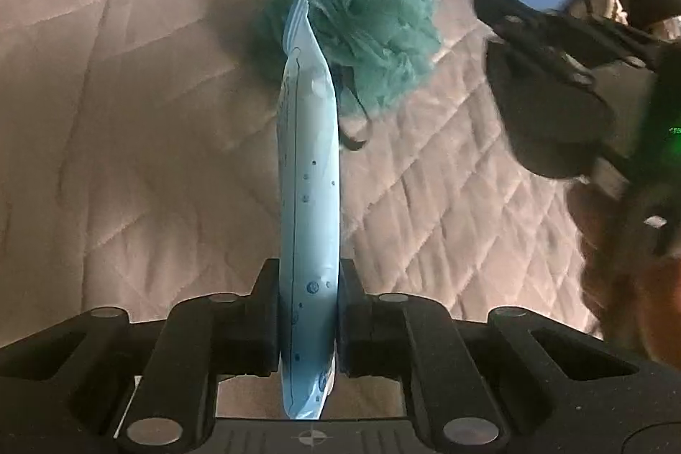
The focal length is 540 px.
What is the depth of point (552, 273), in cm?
40.7
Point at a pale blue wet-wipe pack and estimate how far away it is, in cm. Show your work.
Pixel: (305, 126)
Edge pixels: (282, 206), (339, 206)
Size in the image = 339 - 282 = 57 px
True size ~ 1.2 cm
Distance from the camera = focal length * true size / size in the image = 540 * 1.2 / 57 = 11.4 cm
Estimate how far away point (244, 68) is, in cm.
34.2
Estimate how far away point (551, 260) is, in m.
0.42
